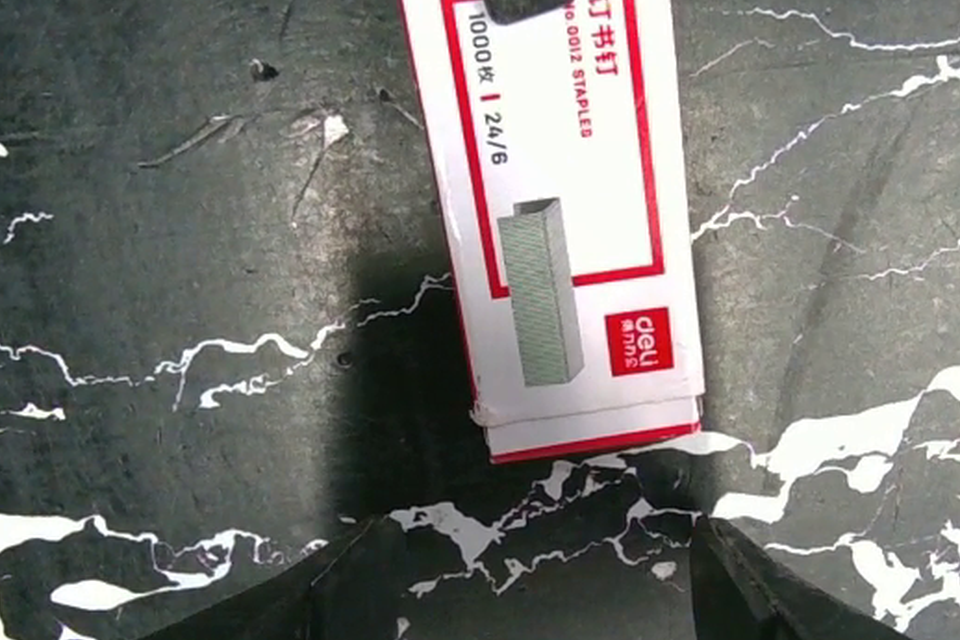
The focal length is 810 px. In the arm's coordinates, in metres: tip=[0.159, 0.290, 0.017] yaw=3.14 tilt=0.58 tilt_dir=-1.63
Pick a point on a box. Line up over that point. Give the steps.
Box: pixel (566, 227)
Where the gripper would land: (541, 524)
Gap right in the picture ≈ 0.005 m
Gap up in the picture ≈ 0.055 m
Picture right, in the arm's axes = (cos(yaw), sin(yaw)) = (cos(3.14), sin(3.14)) = (-1.000, 0.002)
Picture up, in the arm's axes = (-sin(yaw), cos(yaw)) = (-0.002, -1.000)
Move = gap right × picture right + gap up × picture up = 0.005 × (-1.000, 0.002) + 0.055 × (-0.002, -1.000) = (-0.005, -0.055) m
New position = tip + move = (0.159, 0.290) + (-0.005, -0.055) = (0.154, 0.235) m
Distance to move = √((-0.005)² + (-0.055)²) = 0.055 m
Lined up already (within 0.02 m)? 0.055 ≥ 0.02, so no
